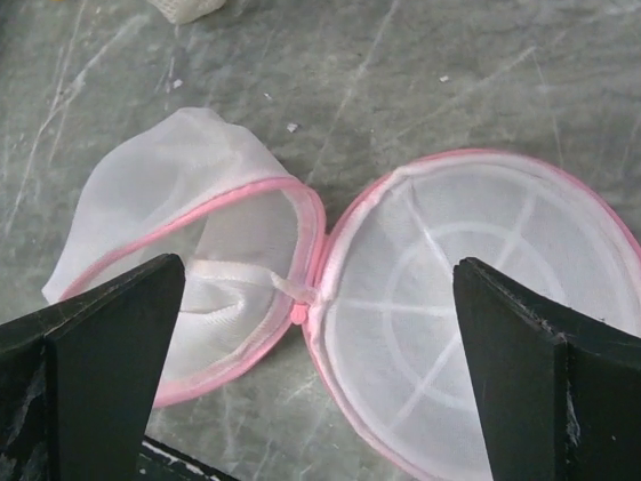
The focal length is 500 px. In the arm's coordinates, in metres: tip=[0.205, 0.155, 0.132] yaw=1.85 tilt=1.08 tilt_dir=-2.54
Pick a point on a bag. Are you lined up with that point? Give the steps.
Bag: at (191, 194)
Spot straight below the gripper: (450, 265)
Gap right in the picture ≈ -0.105 m
Gap up in the picture ≈ 0.035 m
Picture right, in the arm's axes = (cos(yaw), sin(yaw)) = (cos(1.85), sin(1.85)) = (-0.276, 0.961)
Picture up, in the arm's axes = (-sin(yaw), cos(yaw)) = (-0.961, -0.276)
Move = gap right × picture right + gap up × picture up = -0.105 × (-0.276, 0.961) + 0.035 × (-0.961, -0.276) = (-0.005, -0.111) m
New position = tip + move = (0.205, 0.155) + (-0.005, -0.111) = (0.200, 0.044) m
Distance to move = √((-0.005)² + (-0.111)²) = 0.111 m
Lined up (within 0.02 m)? 0.111 ≥ 0.02, so no
